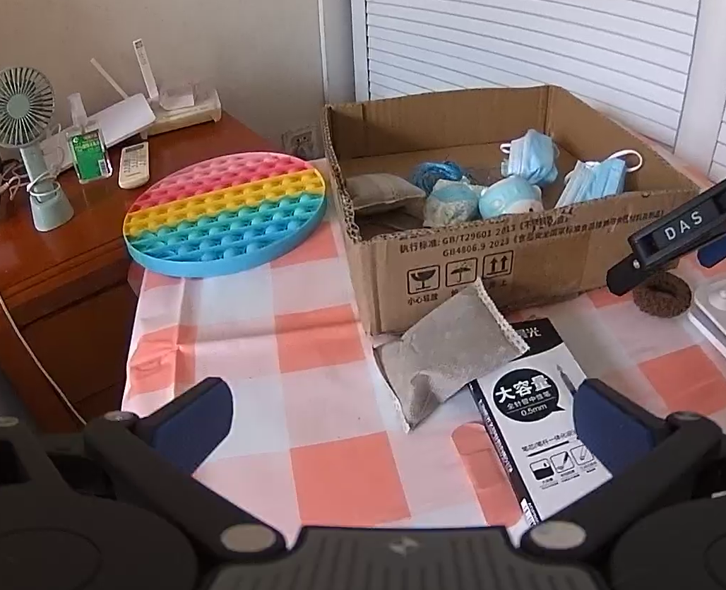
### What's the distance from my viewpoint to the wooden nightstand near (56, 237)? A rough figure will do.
roughly 0.58m

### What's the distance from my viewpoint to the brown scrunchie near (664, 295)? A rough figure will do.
roughly 0.34m

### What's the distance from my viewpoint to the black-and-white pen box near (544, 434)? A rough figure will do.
roughly 0.26m

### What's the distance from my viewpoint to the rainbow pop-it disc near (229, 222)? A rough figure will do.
roughly 0.45m

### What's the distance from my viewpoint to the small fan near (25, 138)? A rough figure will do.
roughly 0.54m

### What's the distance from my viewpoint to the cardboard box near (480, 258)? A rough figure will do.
roughly 0.32m

